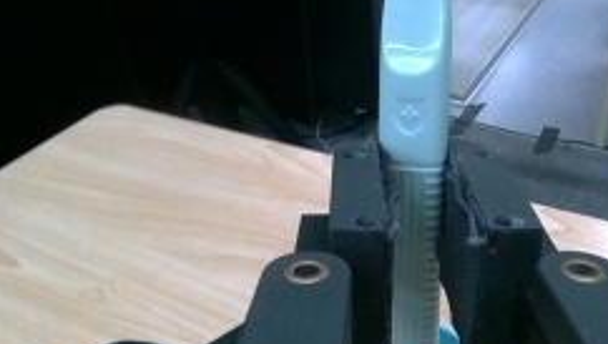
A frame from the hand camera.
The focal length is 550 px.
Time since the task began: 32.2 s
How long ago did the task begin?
The task began 32.2 seconds ago.
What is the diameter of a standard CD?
12 centimetres
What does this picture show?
Your black gripper is holding a long, pale teal plastic object with a ridged lower part, with a light wood-grain tabletop behind it.
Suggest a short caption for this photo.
Gripper holding a pale teal object
Calculate the distance from the spot at pixel <297, 189> to the point at <415, 169>. Measure in centimetres. Roughly is fine.
33cm
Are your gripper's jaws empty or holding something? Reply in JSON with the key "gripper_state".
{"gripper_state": "holding something"}
how much further is the spot at pixel <599, 151> than the point at <415, 169> from the cam
Measure in centimetres. Roughly is fine.
129cm
the depth at the spot at pixel <54, 312> in centimetres? Roughly is fine.
36cm
